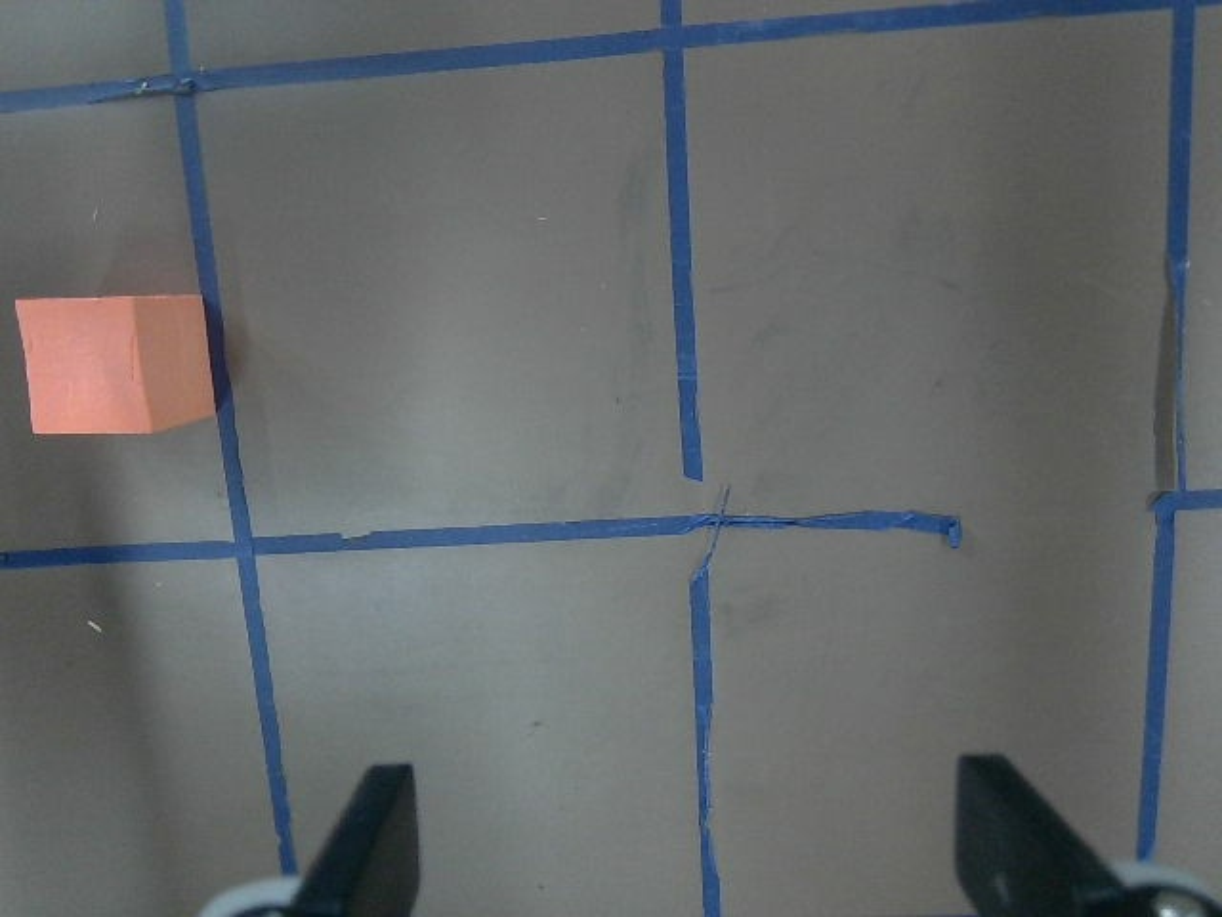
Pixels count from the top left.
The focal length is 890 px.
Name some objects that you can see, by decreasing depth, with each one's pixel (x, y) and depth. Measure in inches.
- blue tape: [67, 556]; 19.2 in
- blue tape: [699, 591]; 18.5 in
- blue tape: [674, 71]; 16.5 in
- blue tape: [1179, 155]; 16.3 in
- orange cube: [111, 363]; 15.9 in

